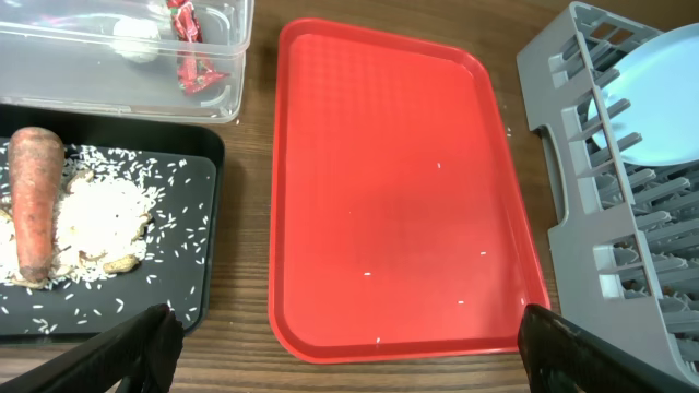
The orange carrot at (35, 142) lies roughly 33.0 centimeters from the fingertips.
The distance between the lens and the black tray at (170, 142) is 33.6 centimeters.
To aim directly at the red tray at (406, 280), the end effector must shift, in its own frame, down.
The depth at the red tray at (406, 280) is 36.2 centimeters.
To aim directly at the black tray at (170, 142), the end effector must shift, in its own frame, down.
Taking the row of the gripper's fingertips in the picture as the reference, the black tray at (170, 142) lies above it.
